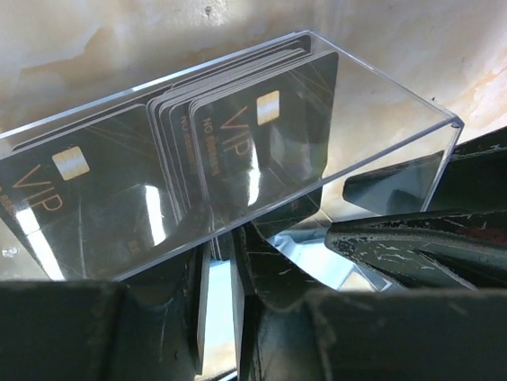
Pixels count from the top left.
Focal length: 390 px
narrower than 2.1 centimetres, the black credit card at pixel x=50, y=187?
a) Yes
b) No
b
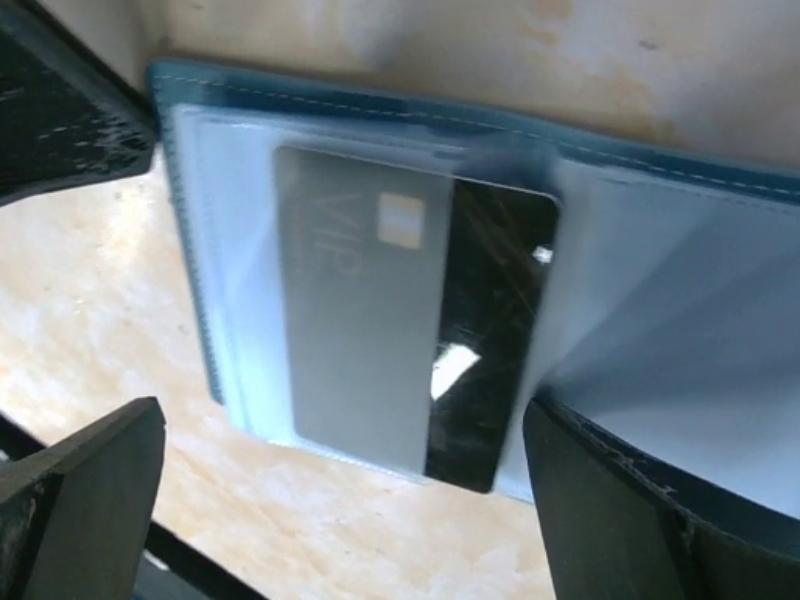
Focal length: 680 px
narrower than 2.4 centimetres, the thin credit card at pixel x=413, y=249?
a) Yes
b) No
b
